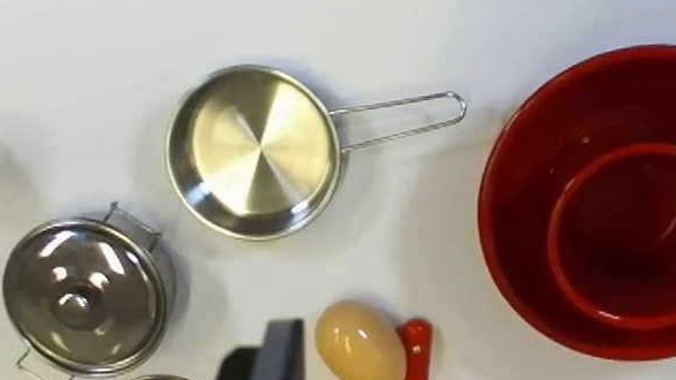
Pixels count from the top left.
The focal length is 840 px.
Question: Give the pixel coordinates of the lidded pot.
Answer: <84, 296>

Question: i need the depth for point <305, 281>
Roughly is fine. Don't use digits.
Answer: fifty-one centimetres

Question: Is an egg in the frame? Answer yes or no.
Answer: yes

